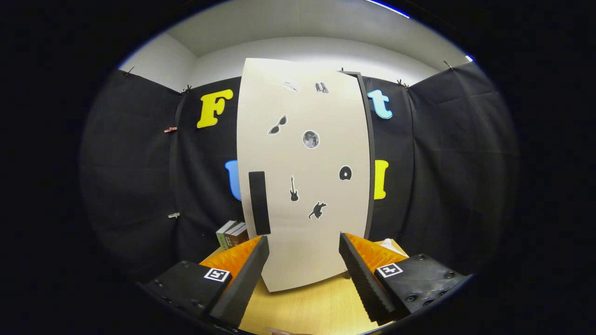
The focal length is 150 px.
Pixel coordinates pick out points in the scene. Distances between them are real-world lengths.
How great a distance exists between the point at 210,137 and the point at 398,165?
1.327 m

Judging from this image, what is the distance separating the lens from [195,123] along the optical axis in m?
0.788

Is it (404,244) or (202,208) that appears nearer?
(202,208)

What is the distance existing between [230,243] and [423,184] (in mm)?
1318

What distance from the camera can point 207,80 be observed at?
0.809 metres

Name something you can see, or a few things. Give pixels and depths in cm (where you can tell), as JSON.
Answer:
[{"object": "closed door", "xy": [307, 186], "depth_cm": 32.8}, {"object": "handle", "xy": [259, 203]}]

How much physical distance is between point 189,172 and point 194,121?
0.397 meters

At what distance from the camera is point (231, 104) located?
789mm

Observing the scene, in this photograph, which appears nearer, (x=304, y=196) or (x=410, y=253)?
(x=304, y=196)

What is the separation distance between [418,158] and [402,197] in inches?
14.90

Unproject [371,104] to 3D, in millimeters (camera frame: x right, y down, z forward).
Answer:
(499, -567, 915)

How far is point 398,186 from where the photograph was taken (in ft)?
3.308

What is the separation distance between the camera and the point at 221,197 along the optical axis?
83.9cm

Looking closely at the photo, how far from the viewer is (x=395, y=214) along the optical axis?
1.042m

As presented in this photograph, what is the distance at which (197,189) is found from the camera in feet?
2.668

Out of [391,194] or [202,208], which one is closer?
[202,208]

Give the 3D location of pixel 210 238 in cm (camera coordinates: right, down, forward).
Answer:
(-65.8, 53.6, 86.2)

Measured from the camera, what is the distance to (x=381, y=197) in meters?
1.013
